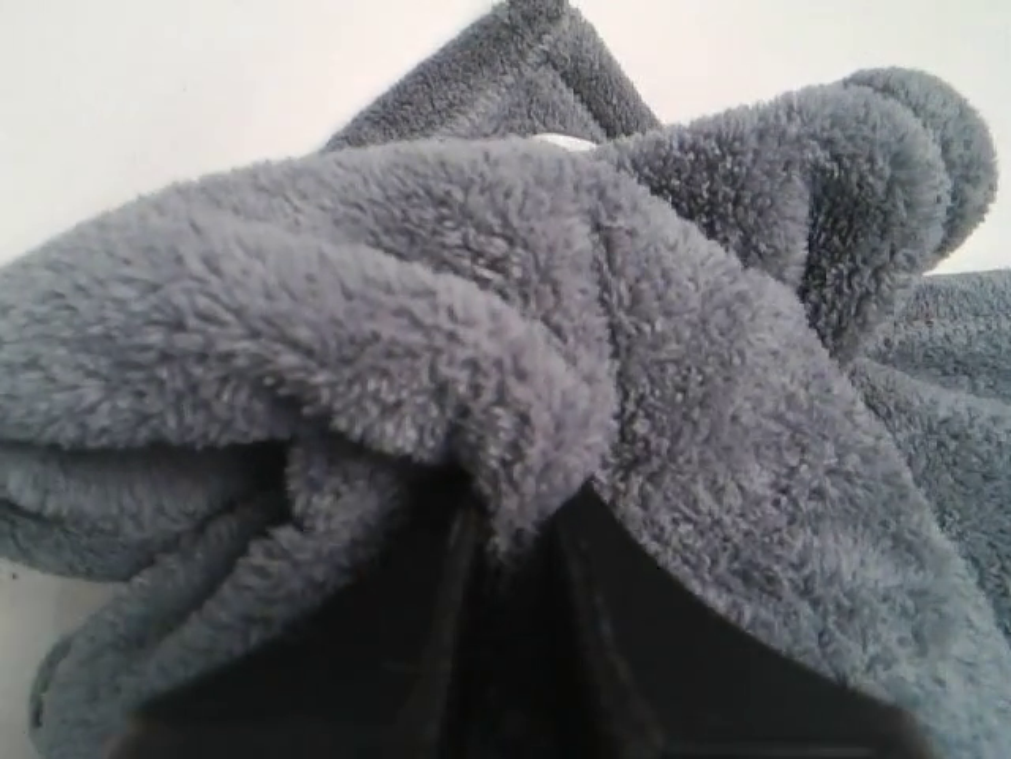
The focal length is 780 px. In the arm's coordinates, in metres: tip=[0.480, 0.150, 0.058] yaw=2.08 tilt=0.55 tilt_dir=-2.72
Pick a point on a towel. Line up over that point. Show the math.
Towel: at (689, 317)
Spot straight below the gripper: (514, 567)
Gap right in the image ≈ 0.026 m
Gap up in the image ≈ 0.038 m
Image right, in the arm's axes = (cos(yaw), sin(yaw)) = (cos(2.08), sin(2.08)) = (-0.487, 0.873)
Image up, in the arm's axes = (-sin(yaw), cos(yaw)) = (-0.873, -0.487)
Move = gap right · image right + gap up · image up = 0.026 · (-0.487, 0.873) + 0.038 · (-0.873, -0.487) = (-0.046, 0.004) m
New position = tip + move = (0.480, 0.150) + (-0.046, 0.004) = (0.434, 0.154) m
Length of the move = √((-0.046)² + 0.004²) = 0.046 m
Lined up to begin with (within 0.02 m)? 0.046 ≥ 0.02, so no
